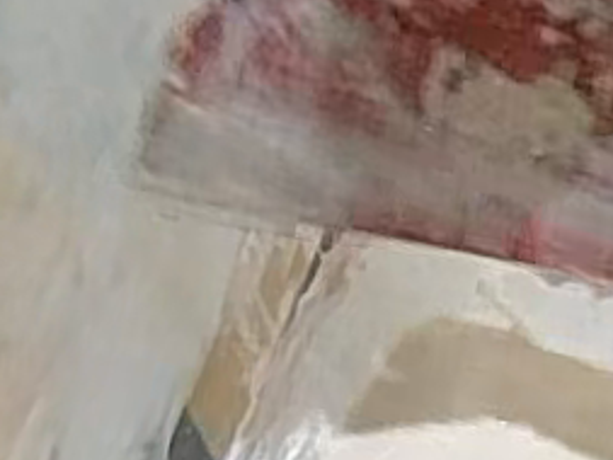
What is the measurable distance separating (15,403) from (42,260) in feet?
0.292

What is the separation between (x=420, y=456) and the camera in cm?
38.1

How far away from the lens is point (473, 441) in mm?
381

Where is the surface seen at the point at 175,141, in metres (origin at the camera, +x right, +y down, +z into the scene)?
(-0.027, -0.019, 0.307)

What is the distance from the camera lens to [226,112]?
304 millimetres

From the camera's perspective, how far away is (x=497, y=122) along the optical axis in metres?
0.317

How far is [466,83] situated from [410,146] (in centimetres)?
1.9

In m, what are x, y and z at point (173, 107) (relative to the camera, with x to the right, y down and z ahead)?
(-0.028, -0.026, 0.302)

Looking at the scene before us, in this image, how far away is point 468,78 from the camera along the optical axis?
0.309 m

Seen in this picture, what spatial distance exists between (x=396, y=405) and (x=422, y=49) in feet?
0.401

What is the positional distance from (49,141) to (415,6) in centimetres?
61.9

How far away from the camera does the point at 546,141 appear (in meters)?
0.321

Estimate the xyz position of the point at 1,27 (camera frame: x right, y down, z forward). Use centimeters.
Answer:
(-17.0, -11.4, 81.8)

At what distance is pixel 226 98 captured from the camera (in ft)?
0.990

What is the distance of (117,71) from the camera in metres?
0.933

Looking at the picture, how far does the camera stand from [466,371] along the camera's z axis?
392mm
